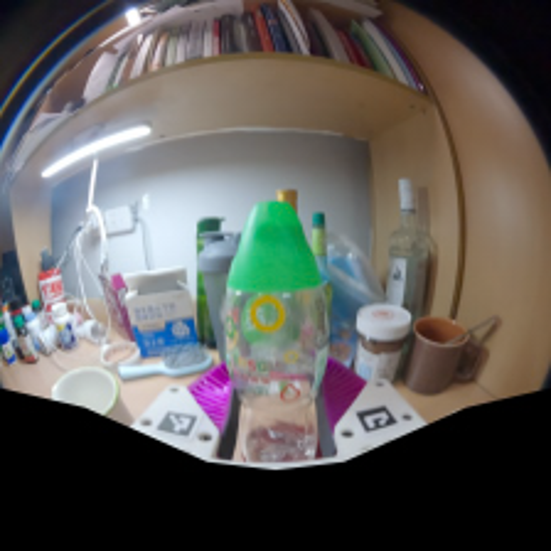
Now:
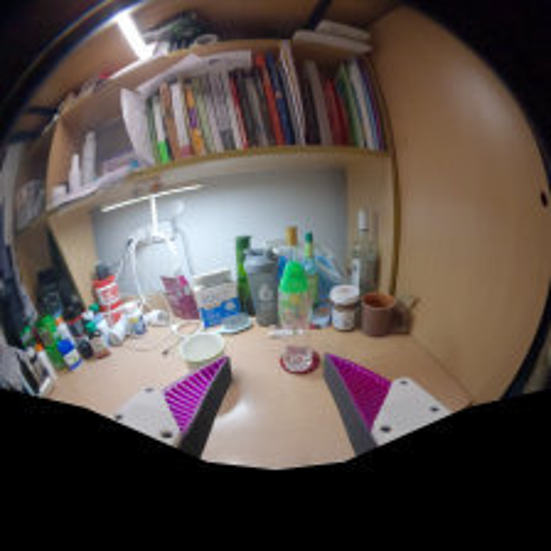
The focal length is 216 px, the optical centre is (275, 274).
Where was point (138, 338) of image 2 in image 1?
[68, 352]
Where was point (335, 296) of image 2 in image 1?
[366, 325]
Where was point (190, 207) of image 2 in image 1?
[156, 189]
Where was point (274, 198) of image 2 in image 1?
[269, 180]
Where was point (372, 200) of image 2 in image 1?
[415, 170]
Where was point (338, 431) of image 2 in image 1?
out of view
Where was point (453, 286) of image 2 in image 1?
out of view
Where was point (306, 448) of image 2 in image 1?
out of view
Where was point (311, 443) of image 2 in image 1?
out of view
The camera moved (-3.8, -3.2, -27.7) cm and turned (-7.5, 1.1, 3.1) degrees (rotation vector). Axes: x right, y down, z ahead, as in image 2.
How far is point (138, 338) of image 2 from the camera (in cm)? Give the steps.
Same point in image 1: (68, 352)
Lens distortion: too large to triangulate
Estimated depth ≈ 56.3 cm
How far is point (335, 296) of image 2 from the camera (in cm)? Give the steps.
Same point in image 1: (366, 325)
Lens distortion: too large to triangulate
Estimated depth ≈ 53.9 cm
